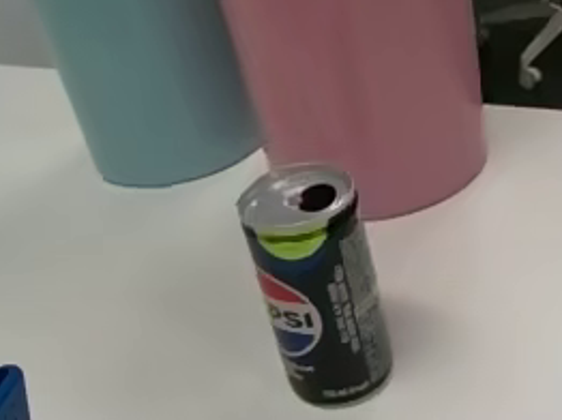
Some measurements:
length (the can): 4.5 in
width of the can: 1.9 in
